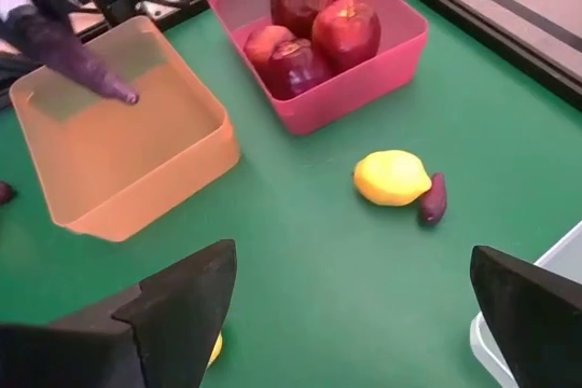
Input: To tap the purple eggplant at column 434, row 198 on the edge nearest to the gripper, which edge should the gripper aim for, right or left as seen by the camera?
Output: left
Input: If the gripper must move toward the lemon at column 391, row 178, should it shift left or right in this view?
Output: right
